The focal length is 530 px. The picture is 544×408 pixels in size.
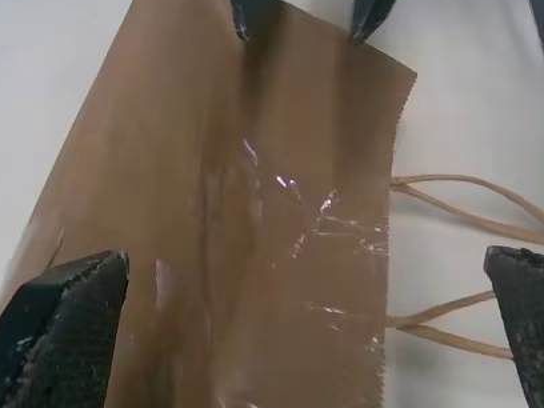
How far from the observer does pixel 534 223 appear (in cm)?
22.7

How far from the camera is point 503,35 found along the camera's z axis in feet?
1.02

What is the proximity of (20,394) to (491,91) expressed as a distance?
0.28 m

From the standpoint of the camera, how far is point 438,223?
0.22m

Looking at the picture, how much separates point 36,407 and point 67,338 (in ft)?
0.04

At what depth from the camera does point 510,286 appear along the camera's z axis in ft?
0.31

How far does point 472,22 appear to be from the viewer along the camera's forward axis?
0.32 meters

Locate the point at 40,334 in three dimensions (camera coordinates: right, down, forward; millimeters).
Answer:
(-30, 17, 66)

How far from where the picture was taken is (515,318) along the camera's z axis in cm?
9.3

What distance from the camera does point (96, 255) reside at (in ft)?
0.32

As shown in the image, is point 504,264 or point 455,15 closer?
point 504,264

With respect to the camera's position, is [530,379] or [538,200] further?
[538,200]

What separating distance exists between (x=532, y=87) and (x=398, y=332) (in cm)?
17.0

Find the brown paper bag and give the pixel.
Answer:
[243, 256]

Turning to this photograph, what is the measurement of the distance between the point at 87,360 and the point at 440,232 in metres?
0.17

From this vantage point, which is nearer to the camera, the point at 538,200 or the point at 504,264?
the point at 504,264

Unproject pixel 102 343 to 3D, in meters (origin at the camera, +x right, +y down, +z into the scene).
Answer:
(-0.028, 0.023, 0.085)

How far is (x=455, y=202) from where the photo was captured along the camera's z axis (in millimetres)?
233
